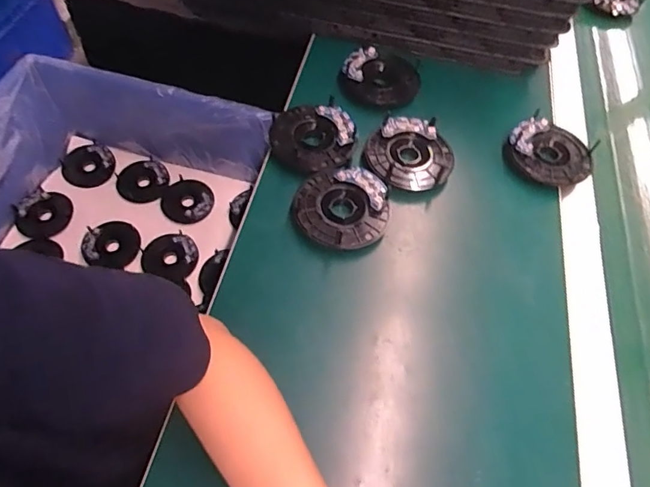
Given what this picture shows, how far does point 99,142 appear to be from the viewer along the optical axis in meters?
0.990

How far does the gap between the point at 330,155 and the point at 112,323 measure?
13.20 inches

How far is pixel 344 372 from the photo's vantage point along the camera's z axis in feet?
1.395

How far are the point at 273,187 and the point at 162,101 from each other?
0.441 m

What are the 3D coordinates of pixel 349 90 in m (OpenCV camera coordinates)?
(0.031, -0.198, 0.604)

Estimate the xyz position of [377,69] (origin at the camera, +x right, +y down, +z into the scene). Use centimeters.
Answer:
(7.1, -23.5, 62.6)

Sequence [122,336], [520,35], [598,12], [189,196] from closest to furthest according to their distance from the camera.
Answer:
[122,336]
[520,35]
[598,12]
[189,196]

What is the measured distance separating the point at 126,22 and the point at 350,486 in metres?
1.019

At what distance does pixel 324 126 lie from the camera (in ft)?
1.845

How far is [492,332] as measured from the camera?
1.504 ft

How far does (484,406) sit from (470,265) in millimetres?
149

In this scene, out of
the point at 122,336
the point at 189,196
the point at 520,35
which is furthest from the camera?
the point at 189,196

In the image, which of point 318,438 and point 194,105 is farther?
point 194,105

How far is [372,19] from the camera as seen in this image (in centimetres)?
65.4

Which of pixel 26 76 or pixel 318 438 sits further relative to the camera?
pixel 26 76

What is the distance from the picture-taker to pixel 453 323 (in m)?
0.463

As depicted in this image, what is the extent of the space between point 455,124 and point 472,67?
123mm

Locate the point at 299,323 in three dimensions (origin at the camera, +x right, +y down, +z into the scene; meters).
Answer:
(-0.025, 0.076, 0.445)

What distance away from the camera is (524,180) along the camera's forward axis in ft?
1.872

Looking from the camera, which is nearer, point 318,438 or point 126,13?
point 318,438

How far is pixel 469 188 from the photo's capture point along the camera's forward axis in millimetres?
564

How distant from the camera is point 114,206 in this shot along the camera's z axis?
0.952 meters

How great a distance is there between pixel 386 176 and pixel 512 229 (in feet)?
0.514
